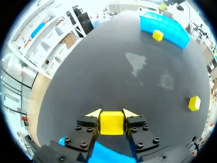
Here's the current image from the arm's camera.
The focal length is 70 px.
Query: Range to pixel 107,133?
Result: about 8.9 centimetres
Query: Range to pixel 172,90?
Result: about 12.9 centimetres
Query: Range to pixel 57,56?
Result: about 94.3 centimetres
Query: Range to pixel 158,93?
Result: about 13.6 centimetres
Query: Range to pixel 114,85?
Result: about 16.1 centimetres
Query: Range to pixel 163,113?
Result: about 11.8 centimetres
